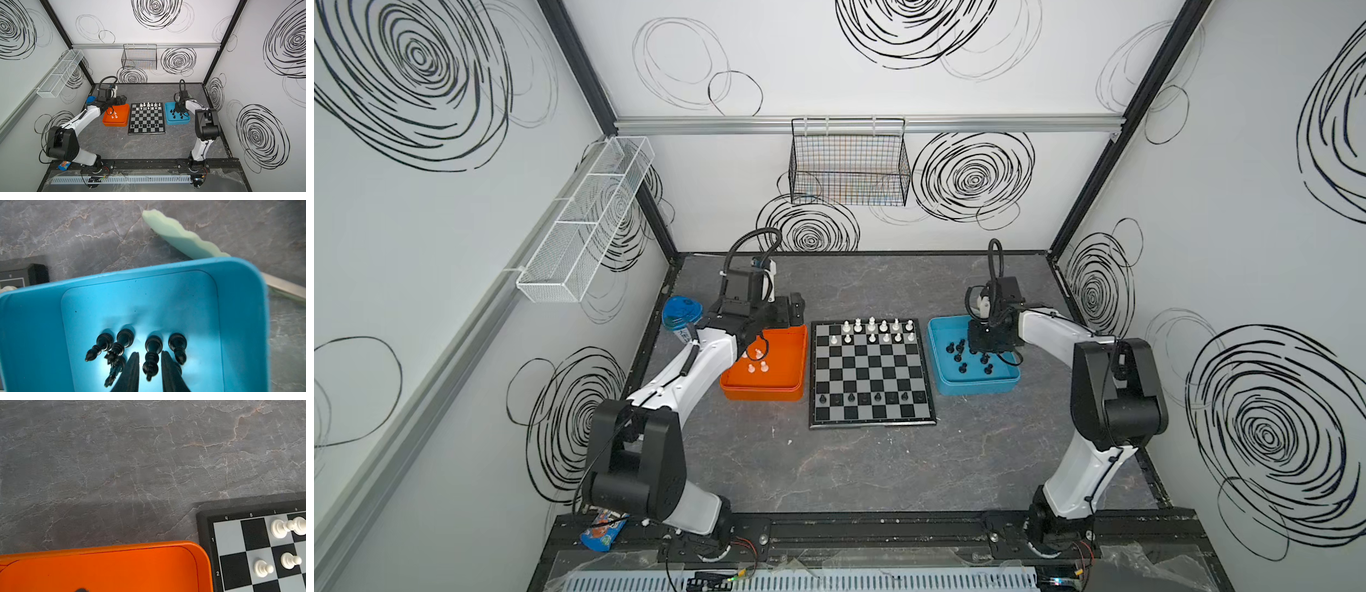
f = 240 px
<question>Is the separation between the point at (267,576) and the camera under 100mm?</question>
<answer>nope</answer>
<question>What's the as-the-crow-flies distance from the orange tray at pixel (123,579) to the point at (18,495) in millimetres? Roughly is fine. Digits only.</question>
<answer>130</answer>
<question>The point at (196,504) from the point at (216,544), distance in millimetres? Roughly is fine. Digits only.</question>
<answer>50</answer>
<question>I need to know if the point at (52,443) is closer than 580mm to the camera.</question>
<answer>yep</answer>
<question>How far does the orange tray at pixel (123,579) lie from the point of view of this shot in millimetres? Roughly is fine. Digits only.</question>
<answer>252</answer>
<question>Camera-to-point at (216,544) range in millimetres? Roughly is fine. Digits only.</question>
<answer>251</answer>
